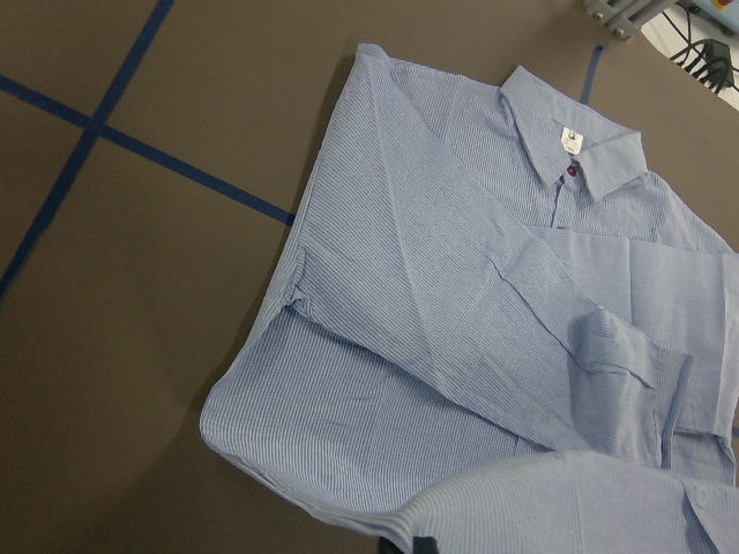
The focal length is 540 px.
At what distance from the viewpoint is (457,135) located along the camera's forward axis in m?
0.504

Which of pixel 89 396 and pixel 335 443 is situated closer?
pixel 89 396

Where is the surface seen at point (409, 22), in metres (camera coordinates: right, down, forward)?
(0.037, -0.243, 0.507)

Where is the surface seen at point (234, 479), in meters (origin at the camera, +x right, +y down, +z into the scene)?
(-0.094, 0.140, 0.376)

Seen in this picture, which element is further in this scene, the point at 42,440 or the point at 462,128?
the point at 462,128

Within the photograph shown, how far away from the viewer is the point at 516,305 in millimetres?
492

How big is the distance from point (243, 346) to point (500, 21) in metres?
0.421

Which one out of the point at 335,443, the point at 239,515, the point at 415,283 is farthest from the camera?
the point at 415,283

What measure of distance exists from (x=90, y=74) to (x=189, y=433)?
0.872ft

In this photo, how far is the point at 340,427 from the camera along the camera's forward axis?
0.407 m

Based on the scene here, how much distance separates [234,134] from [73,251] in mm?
146

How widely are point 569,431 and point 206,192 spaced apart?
37.7cm

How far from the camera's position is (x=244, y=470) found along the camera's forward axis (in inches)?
14.71

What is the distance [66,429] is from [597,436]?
435 millimetres

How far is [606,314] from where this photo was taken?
1.670ft

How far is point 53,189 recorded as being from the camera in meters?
0.363

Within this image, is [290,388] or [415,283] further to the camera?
[415,283]

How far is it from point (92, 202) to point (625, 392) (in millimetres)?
481

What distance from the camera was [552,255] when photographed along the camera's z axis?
0.519m

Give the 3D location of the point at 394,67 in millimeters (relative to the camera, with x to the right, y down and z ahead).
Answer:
(22, -194, 489)

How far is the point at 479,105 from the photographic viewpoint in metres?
0.519

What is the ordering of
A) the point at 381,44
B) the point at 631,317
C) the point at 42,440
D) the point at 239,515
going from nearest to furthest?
1. the point at 42,440
2. the point at 239,515
3. the point at 381,44
4. the point at 631,317

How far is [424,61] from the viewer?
0.505 m
